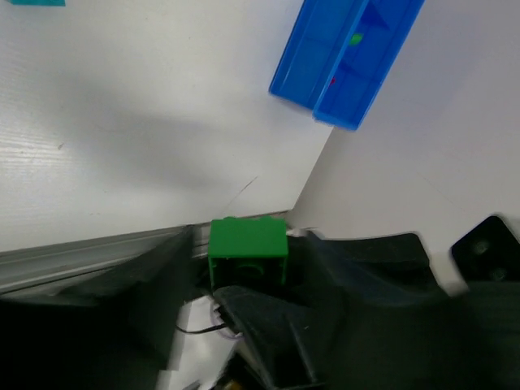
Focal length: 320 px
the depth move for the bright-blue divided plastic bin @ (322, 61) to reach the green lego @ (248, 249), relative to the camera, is closer
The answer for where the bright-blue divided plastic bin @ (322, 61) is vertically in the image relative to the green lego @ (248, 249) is up.
